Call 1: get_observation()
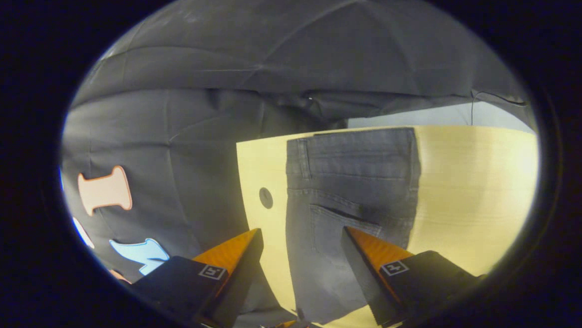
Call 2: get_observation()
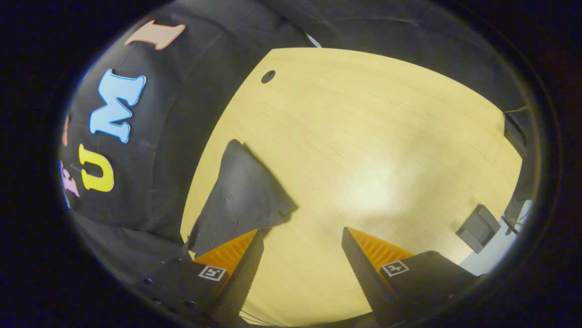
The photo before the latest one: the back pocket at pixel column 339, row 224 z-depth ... 6 inches
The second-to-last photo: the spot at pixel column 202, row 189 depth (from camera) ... 17 inches
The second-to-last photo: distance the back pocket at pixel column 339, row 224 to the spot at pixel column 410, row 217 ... 3 inches
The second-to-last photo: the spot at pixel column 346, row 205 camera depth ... 6 inches
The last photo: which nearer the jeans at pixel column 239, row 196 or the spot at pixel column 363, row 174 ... the spot at pixel column 363, row 174
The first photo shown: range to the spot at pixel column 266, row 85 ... 17 inches
